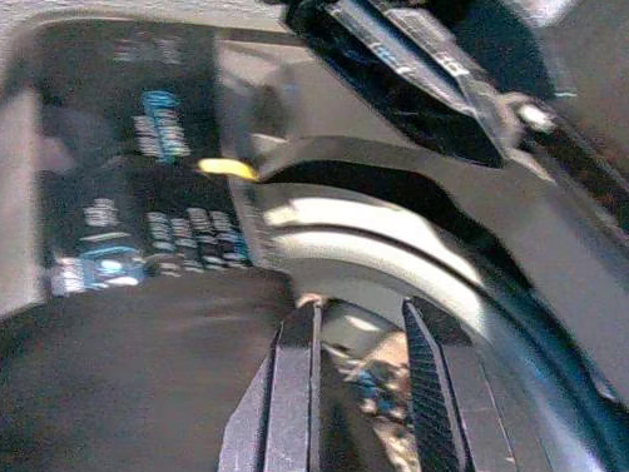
Q: For this image, determine the depth of the surface at x=536, y=278. (in inches) Digits only.
A: 17.1
Q: What is the distance between the camera and the surface at x=271, y=129? (in inches) Digits only.
A: 11.7
Q: Say the depth of the surface at x=367, y=199. (in inches) Digits only.
A: 17.0
